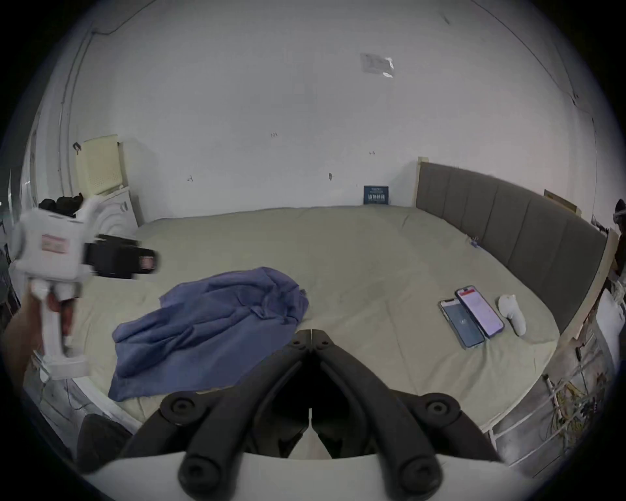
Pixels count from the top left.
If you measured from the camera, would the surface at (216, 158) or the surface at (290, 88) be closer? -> The surface at (290, 88) is closest.
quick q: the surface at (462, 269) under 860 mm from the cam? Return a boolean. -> True
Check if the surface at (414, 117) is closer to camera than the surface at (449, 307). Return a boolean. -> False
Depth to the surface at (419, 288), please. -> Estimated at 428 mm.
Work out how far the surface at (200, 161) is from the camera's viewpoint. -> 999 mm from the camera.
